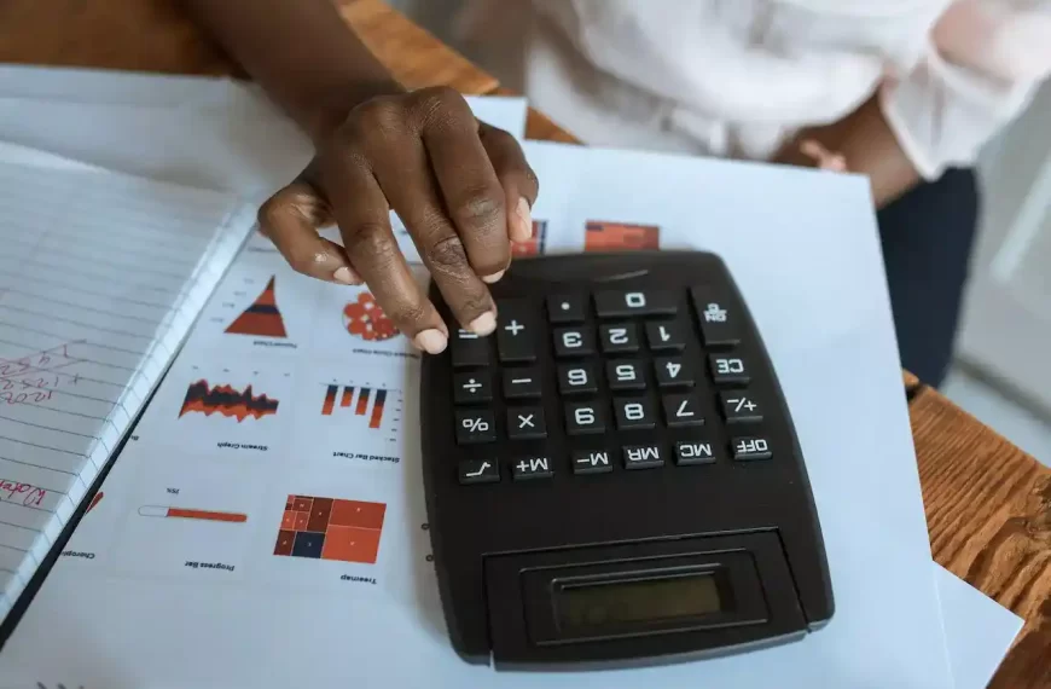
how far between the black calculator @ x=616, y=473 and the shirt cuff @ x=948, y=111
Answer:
~43cm.
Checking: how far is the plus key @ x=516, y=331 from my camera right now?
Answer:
~53cm.
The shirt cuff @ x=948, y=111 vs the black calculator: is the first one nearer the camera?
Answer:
No.
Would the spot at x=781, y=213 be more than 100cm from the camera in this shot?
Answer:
No.
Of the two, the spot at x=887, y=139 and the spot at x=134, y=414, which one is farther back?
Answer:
The spot at x=887, y=139.
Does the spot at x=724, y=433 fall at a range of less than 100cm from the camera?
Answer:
Yes.
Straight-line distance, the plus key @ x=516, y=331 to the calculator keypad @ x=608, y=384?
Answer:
~5cm.
